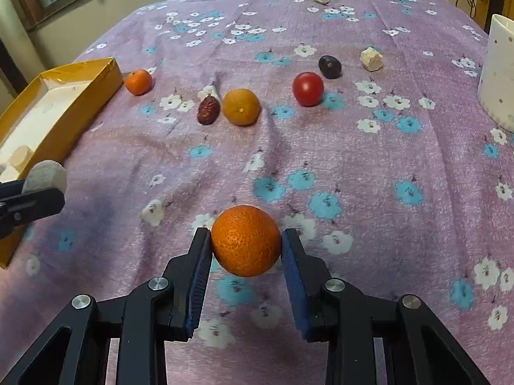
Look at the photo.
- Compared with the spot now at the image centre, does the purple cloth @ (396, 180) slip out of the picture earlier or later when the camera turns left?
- earlier
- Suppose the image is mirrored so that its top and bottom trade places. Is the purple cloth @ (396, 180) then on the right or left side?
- right
